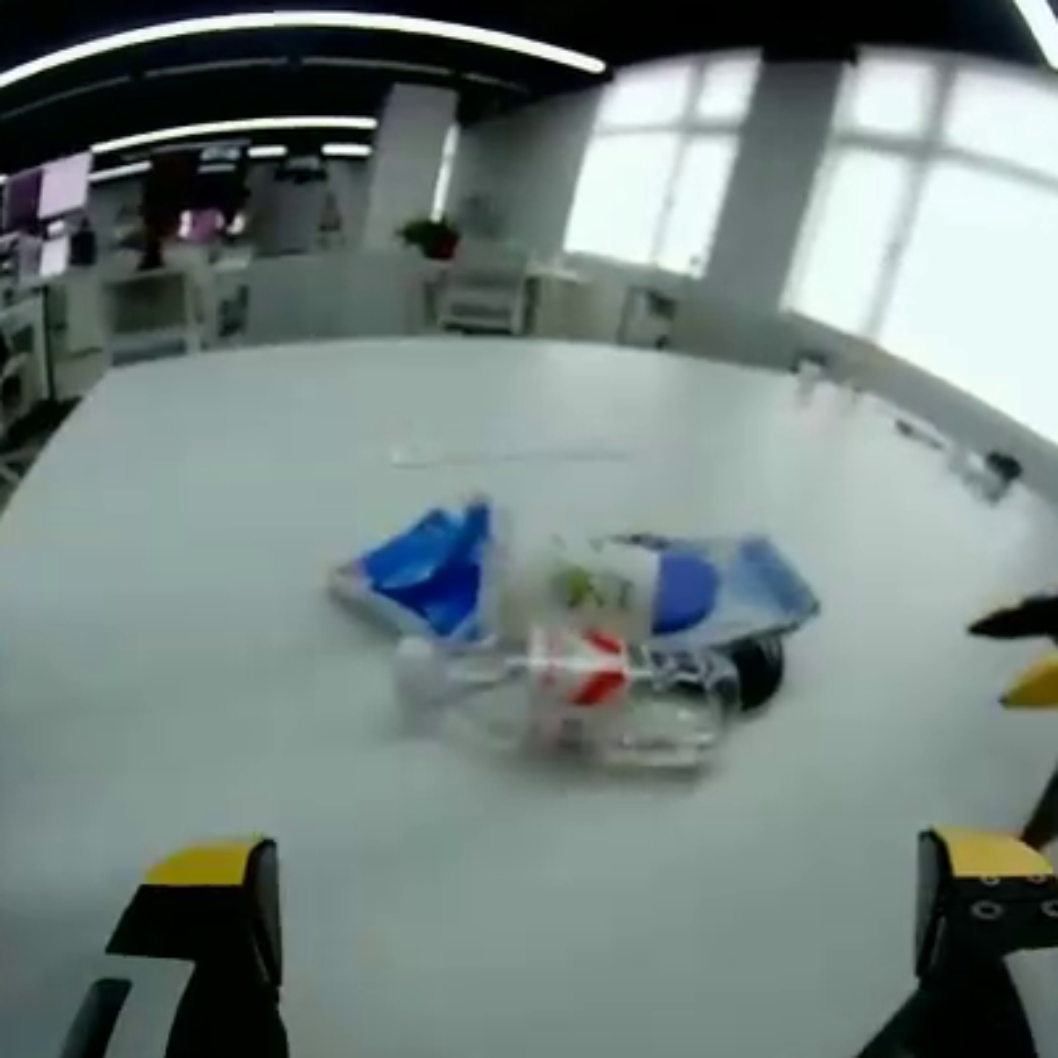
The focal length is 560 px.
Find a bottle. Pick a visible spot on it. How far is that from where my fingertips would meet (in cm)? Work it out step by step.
Where the fingertips would meet: pixel (571, 821), depth ≈ 12.4 cm
Bottle: pixel (569, 693), depth ≈ 26.1 cm
Forward = object depth − fingertip depth = 26.1 − 12.4 = 13.7 cm
Right of the fingertips ≈ -0.3 cm
Down from the fingertips ≈ -0.9 cm
Distance = √(forward² + right² + down²) = √(13.7² + (-0.3)² + (-0.9)²) = 13.7 cm
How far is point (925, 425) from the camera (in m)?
1.527
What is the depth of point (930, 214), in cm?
170.0
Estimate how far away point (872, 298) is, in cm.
211.8
